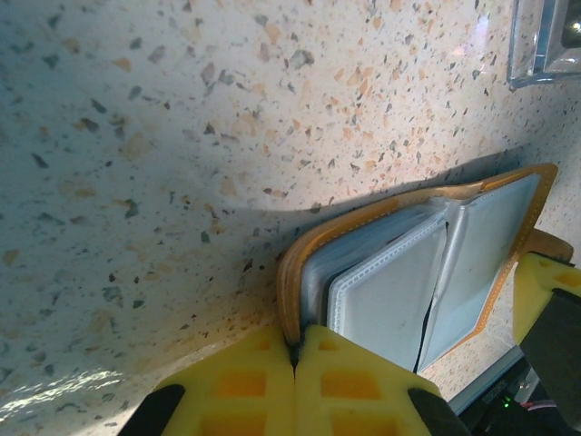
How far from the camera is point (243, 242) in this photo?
8.3 centimetres

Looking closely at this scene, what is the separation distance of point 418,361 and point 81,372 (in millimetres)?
126

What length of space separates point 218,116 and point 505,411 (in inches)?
16.59

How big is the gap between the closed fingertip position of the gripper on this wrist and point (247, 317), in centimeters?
1.5

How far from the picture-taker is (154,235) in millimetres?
69

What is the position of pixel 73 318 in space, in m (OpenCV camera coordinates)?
(-0.041, 0.019, 0.066)

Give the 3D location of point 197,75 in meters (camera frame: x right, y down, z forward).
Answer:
(-0.016, -0.025, 0.061)

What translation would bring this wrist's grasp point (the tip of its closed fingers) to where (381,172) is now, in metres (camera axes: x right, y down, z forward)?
(0.025, -0.048, 0.011)

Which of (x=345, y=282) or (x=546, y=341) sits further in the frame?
(x=546, y=341)

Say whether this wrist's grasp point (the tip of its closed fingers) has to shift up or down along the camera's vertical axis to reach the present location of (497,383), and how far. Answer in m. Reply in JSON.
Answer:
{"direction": "down", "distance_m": 0.139}

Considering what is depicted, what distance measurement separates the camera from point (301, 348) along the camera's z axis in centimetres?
7.6

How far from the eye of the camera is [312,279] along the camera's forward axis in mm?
85

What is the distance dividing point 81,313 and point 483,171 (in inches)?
5.80

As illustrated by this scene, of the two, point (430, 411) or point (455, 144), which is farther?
point (455, 144)

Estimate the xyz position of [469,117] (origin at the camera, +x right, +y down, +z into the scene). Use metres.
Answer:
(0.062, -0.034, 0.121)

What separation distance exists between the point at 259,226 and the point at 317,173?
0.064 ft

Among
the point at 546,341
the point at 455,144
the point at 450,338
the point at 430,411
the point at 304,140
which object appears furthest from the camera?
the point at 450,338

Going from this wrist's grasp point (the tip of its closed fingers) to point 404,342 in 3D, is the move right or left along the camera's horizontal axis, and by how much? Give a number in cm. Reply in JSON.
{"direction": "right", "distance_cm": 4.0}

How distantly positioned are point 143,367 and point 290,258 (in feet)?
0.14

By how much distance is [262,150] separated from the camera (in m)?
0.08

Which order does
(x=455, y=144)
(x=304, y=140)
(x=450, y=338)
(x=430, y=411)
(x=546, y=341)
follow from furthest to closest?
(x=450, y=338) > (x=546, y=341) > (x=455, y=144) > (x=304, y=140) > (x=430, y=411)

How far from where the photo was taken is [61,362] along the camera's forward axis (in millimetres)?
68

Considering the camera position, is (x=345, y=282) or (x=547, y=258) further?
(x=547, y=258)

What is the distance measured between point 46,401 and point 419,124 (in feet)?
0.37

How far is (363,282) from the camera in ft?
0.30

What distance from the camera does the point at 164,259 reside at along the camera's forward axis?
0.236ft

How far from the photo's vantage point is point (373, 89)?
8.8cm
